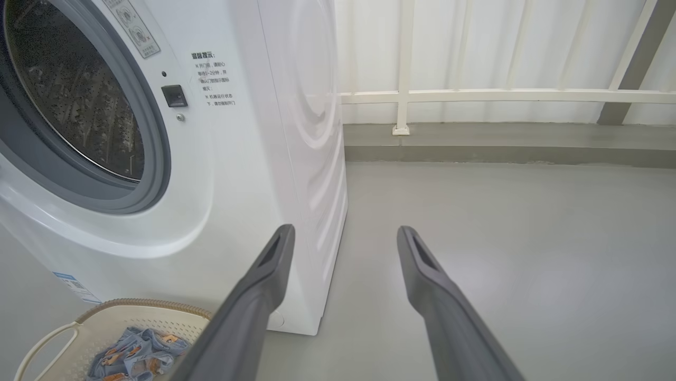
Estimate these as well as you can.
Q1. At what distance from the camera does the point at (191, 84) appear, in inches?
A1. approx. 9.2 inches

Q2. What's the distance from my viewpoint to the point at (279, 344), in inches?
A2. approx. 19.2 inches

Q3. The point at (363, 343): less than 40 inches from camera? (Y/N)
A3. Y

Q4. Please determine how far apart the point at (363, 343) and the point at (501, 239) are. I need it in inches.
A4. approx. 17.2 inches

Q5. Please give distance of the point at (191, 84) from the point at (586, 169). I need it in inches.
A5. approx. 46.4 inches

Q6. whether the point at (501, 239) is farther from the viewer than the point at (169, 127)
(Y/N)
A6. Y

